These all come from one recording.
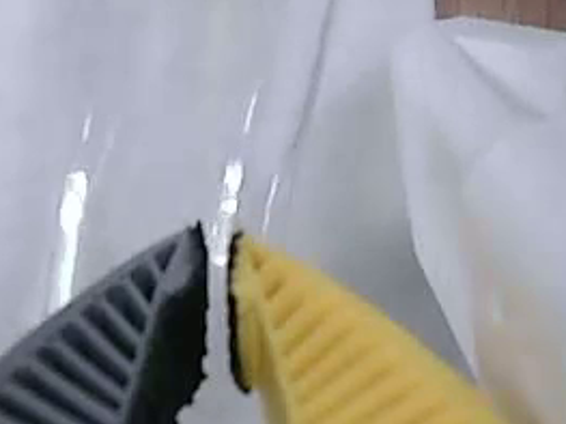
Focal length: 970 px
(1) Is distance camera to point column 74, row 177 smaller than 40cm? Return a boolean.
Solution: true
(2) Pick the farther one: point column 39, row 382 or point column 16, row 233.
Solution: Point column 16, row 233 is the more distant one.
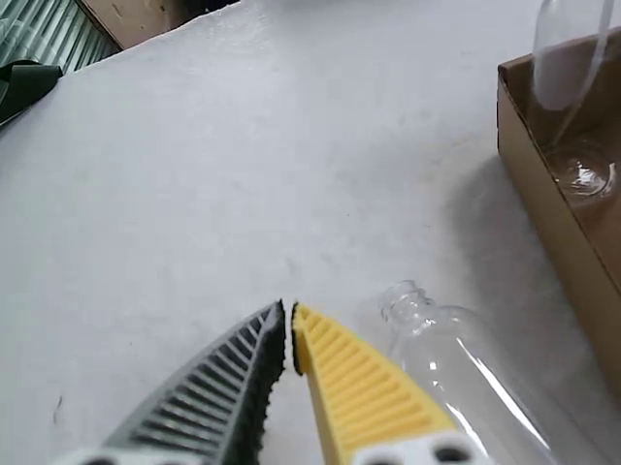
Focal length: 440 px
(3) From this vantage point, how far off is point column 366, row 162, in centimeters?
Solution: Looks like 25.5cm.
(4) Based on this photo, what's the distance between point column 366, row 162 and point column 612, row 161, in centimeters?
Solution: 11.9cm or so.
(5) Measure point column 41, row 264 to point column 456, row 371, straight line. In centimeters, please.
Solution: Straight line: 28.3cm.
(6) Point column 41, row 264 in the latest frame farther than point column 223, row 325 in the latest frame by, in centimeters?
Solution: 8.3cm, approximately.
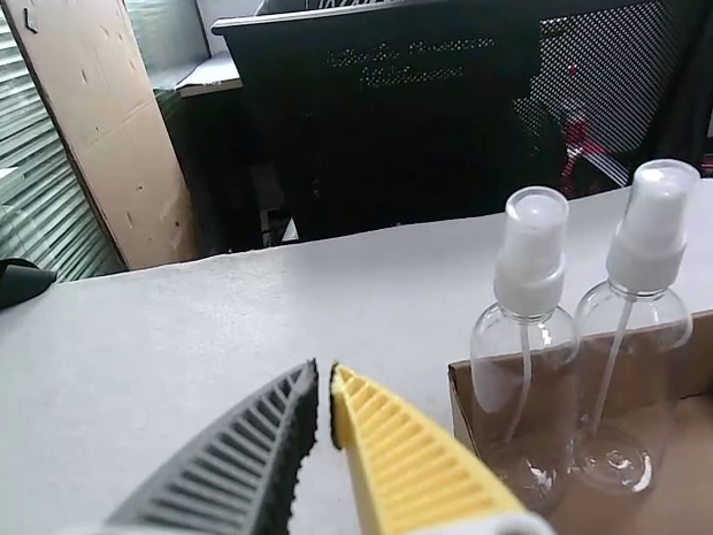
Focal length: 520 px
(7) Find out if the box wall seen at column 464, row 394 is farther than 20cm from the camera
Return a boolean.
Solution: true
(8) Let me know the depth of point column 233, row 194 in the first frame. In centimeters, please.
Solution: The depth is 18.8cm.
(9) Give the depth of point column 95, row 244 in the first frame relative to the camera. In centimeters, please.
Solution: I'd estimate 18.9cm.
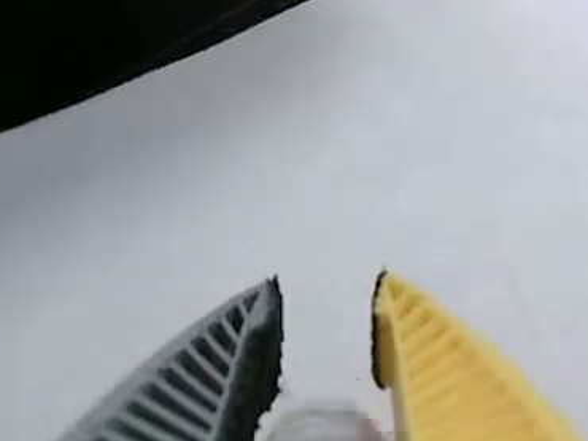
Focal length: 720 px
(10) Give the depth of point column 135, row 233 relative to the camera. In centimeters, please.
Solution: Depth: 31.4cm.
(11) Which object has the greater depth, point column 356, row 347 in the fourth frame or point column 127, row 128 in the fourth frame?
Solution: The farther one is point column 127, row 128 in the fourth frame.
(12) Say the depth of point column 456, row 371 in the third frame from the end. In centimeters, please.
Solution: Approximately 17.7cm.
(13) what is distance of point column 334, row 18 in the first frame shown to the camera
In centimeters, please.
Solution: It's roughly 17.2cm from the lens.
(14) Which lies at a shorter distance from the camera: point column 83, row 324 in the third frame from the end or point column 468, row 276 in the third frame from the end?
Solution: Point column 468, row 276 in the third frame from the end, it seems.
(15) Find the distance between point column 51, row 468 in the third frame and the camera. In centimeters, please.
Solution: The depth is 34.5cm.
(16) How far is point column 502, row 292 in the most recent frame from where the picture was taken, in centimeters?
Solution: Around 26.2cm.
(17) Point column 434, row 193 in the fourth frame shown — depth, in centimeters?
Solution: Roughly 30.2cm from the viewpoint.
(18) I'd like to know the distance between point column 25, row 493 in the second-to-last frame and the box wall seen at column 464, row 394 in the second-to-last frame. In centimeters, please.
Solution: I get 28.6cm.
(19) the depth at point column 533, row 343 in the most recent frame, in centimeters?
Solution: 24.5cm or so.
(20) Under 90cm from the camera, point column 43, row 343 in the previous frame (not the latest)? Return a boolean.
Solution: true
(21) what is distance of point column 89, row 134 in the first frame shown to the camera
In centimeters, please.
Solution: Roughly 17.8cm from the viewpoint.
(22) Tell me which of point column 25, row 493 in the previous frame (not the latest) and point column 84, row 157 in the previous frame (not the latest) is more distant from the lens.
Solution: That would be point column 84, row 157 in the previous frame (not the latest).
